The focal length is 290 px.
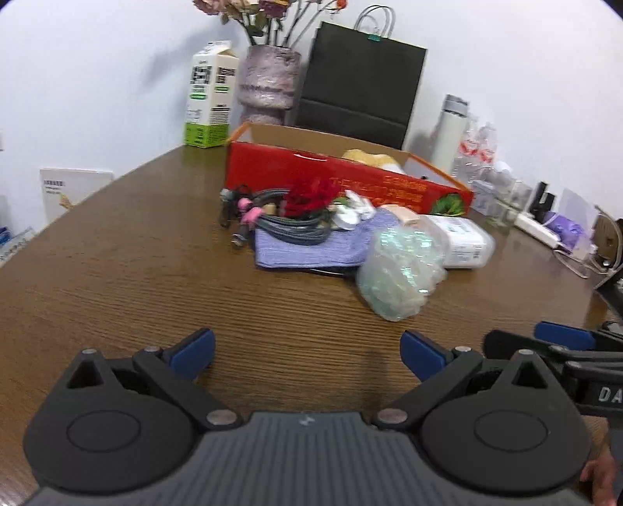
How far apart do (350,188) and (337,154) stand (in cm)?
22.3

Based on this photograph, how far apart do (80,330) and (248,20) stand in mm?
641

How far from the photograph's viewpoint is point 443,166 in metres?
0.590

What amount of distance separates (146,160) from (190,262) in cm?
72.4

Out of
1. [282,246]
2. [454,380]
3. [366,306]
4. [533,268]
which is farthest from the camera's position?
[533,268]

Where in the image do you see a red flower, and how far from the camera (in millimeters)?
(312, 195), 266 millimeters

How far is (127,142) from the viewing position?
2.324ft

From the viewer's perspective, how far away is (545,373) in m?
0.063

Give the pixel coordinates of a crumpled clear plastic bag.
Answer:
[401,269]

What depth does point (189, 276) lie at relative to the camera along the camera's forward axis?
0.657 ft

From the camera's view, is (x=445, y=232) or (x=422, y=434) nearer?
(x=422, y=434)

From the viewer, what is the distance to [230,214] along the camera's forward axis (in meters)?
0.288

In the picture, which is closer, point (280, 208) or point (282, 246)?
point (282, 246)

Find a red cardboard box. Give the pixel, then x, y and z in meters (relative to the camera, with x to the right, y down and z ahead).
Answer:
(343,181), at (0.039, -0.089, 0.319)

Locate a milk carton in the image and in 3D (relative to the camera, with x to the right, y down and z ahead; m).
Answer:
[210, 97], at (-0.189, -0.313, 0.476)

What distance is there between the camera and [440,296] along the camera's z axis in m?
0.244

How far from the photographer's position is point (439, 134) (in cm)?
56.7

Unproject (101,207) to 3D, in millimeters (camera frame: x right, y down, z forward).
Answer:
(-232, -59, 262)

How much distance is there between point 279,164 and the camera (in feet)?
0.986

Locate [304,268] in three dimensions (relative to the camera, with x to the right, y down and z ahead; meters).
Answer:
(-0.004, 0.006, 0.238)

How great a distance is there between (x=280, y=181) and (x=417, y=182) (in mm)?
163

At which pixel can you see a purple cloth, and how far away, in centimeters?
(312, 249), 25.3 centimeters
